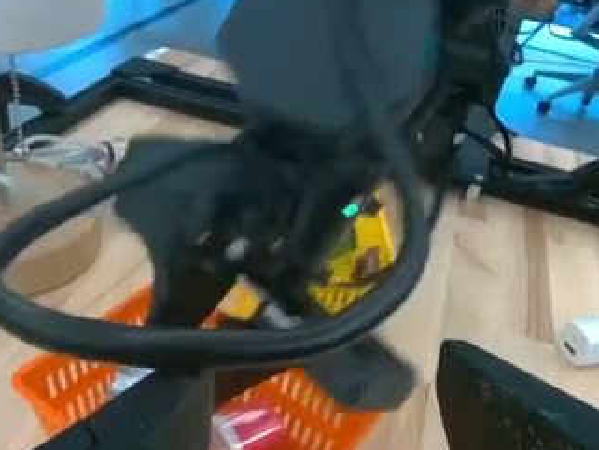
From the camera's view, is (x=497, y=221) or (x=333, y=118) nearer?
(x=333, y=118)

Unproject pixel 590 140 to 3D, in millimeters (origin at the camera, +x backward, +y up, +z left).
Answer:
(-2733, 368, -1284)

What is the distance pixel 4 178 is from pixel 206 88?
1.175 ft

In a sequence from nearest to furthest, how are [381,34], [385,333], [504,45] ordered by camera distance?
[381,34] < [385,333] < [504,45]

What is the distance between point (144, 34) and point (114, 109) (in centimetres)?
280.9

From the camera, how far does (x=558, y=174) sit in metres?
0.66

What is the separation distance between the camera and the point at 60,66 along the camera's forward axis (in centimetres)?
284.0

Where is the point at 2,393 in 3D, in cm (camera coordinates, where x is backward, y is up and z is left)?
(-34.3, -9.9, 17.5)

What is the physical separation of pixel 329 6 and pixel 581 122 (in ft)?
10.12

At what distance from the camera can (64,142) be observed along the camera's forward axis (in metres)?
0.55

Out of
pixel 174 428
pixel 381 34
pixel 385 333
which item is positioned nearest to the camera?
pixel 174 428

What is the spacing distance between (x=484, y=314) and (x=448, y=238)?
0.345ft

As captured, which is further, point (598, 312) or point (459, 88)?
point (459, 88)

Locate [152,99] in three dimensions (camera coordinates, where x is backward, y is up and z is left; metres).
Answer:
(-0.713, 0.146, 0.174)

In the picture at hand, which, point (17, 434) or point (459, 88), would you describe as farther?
point (459, 88)

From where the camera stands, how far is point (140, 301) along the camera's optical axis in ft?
1.14

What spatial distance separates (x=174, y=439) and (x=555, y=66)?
368.0 centimetres

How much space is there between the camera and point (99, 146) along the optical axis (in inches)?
21.50

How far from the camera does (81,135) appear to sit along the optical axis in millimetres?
623

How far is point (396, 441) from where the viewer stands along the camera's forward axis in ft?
1.18

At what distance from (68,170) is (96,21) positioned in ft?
0.58

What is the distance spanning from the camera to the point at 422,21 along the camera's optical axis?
0.579ft

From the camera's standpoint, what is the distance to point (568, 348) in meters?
0.45
